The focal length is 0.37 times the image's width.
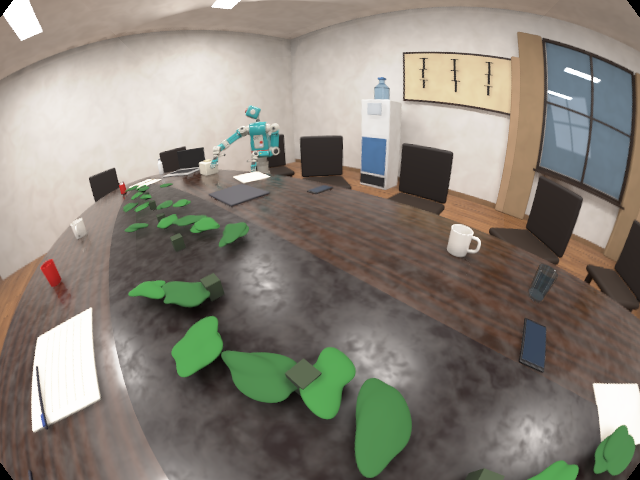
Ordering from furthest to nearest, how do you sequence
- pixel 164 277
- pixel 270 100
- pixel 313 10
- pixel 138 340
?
pixel 270 100 → pixel 313 10 → pixel 164 277 → pixel 138 340

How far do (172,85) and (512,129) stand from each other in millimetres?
5762

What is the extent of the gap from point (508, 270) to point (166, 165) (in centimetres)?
402.6

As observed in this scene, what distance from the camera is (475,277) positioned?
0.567 m

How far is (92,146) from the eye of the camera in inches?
95.76

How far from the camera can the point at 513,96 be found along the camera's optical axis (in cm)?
209.8

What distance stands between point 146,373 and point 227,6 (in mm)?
4657

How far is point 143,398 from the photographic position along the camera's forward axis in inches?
10.73

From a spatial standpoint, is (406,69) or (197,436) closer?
(197,436)

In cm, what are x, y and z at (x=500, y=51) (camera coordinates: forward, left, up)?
(193.0, -269.8, 281.7)

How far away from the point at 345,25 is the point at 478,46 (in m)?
2.694

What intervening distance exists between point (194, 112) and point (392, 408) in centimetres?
507.2

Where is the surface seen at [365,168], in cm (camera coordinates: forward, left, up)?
(376.4, -76.3, 119.8)

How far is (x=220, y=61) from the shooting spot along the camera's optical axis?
3.545 m

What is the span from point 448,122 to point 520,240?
2.798 meters

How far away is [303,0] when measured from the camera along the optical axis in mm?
2428

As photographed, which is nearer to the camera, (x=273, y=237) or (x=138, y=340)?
(x=138, y=340)

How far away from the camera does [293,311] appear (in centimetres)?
49.6

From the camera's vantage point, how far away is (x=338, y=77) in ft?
13.487

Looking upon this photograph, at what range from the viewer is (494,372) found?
0.309m

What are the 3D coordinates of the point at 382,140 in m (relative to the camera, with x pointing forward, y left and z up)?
(3.332, -0.969, 1.543)

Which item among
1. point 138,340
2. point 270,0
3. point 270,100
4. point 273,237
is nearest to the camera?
point 138,340

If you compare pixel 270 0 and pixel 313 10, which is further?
pixel 313 10
